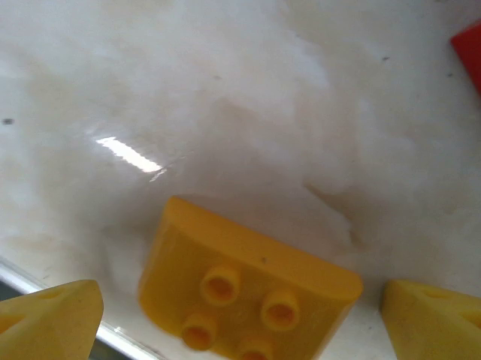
Query: Quick one: fingertip distance to the yellow curved-edge brick?
Result: roughly 0.019 meters
